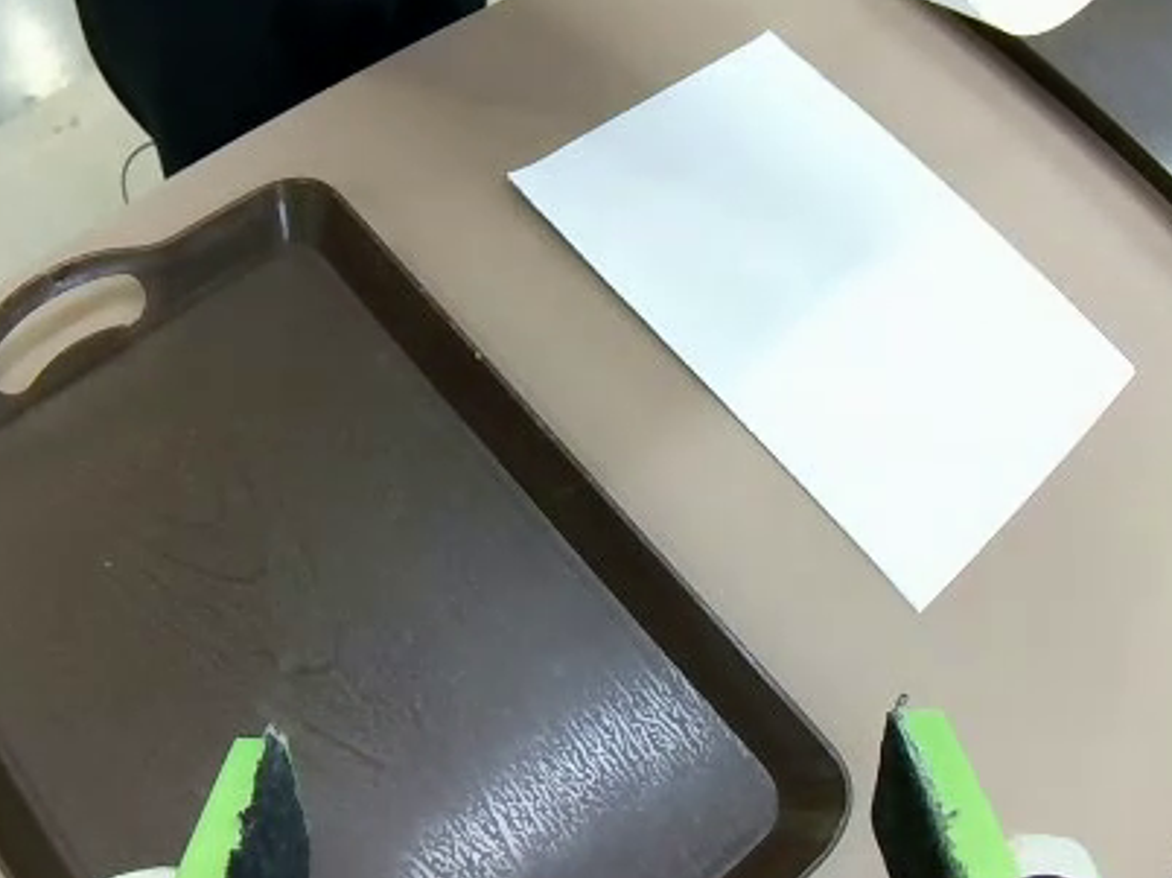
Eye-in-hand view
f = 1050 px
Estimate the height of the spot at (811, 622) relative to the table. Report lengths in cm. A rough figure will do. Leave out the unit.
0
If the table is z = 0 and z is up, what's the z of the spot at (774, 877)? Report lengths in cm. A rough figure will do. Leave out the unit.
2
